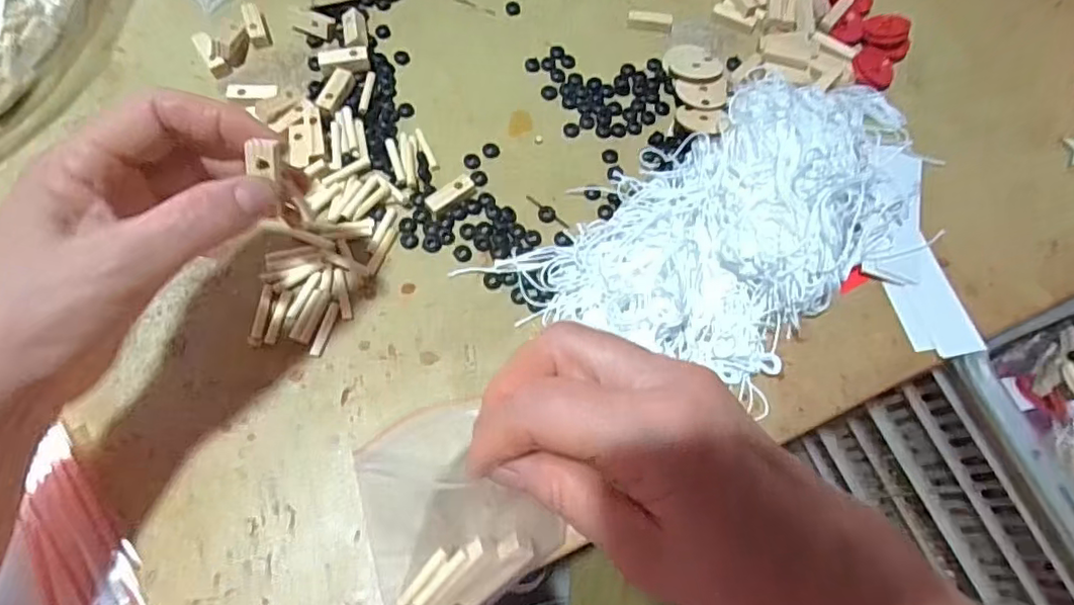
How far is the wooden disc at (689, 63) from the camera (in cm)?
39.6
